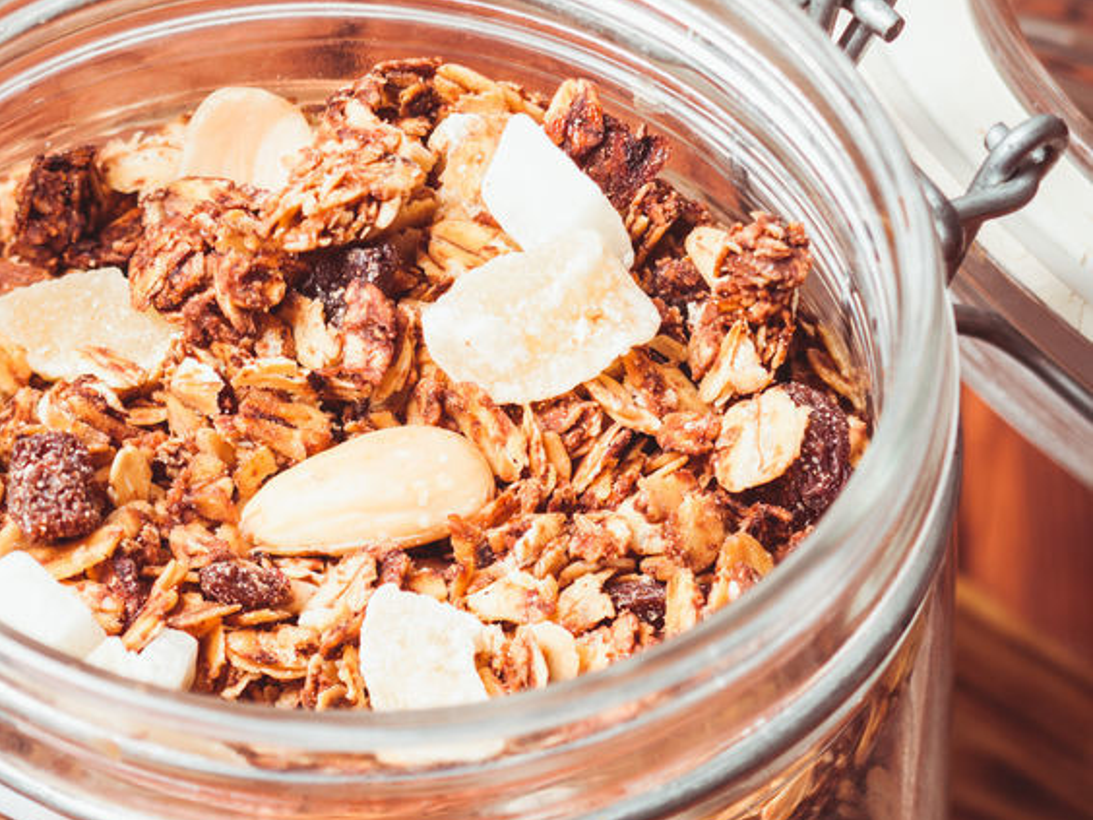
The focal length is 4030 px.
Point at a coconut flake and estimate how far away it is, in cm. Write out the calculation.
Pixel: (537, 320)
Edge pixels: (427, 347), (648, 295)
Size in pixels = √((648 − 427)² + (347 − 295)²) = 227 px
Real size ≈ 2.0 cm
Distance = focal length × real size ÷ size in pixels = 4030 × 2.0 ÷ 227 = 35.5 cm
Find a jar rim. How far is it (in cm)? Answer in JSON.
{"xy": [297, 739], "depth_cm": 30.9}
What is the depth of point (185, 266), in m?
0.356
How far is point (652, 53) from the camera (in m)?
0.371
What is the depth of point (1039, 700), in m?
0.445
